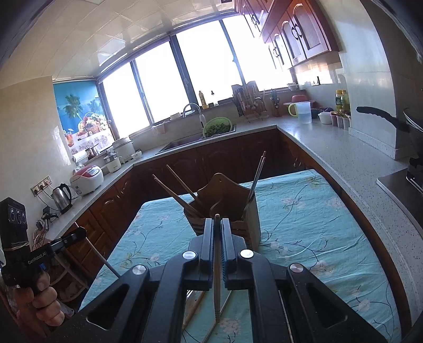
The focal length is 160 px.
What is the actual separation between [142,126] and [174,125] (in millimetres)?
552

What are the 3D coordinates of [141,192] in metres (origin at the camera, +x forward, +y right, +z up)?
(1.545, -0.750, -0.120)

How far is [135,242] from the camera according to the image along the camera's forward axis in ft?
1.56

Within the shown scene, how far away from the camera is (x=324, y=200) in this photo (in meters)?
0.39

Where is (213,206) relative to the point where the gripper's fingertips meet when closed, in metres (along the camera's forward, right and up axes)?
(0.182, -0.004, -0.014)

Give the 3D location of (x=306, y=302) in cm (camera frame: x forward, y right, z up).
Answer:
(4.1, 3.5, -4.6)

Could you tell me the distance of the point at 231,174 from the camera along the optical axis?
1.37m

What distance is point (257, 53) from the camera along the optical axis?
1.38 meters

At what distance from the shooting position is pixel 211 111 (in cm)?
164.0

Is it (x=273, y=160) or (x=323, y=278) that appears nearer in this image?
(x=323, y=278)

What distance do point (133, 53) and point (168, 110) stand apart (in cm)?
102.9

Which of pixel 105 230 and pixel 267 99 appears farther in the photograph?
pixel 267 99

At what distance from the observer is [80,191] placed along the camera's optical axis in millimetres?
1011

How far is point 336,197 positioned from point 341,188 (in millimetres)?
34

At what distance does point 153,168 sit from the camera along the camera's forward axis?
4.772 ft

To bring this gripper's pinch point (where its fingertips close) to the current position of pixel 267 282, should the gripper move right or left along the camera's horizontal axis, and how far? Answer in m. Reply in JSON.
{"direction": "right", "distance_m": 0.020}

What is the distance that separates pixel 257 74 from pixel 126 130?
1.88 metres

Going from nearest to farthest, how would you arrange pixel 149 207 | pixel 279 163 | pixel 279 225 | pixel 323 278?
pixel 323 278
pixel 279 225
pixel 149 207
pixel 279 163

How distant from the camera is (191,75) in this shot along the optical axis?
5.268ft

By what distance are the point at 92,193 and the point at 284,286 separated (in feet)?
4.60

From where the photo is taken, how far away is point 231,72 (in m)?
1.54

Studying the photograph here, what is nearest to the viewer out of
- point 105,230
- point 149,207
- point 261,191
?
point 261,191

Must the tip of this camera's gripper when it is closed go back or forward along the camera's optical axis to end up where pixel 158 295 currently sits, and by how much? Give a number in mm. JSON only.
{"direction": "back", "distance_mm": 82}

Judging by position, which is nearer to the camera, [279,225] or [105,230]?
[279,225]

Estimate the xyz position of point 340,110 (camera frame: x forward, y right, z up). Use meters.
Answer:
(0.727, 0.793, 0.441)

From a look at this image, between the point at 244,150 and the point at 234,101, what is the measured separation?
58.2 cm

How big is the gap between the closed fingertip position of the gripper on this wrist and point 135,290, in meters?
0.09
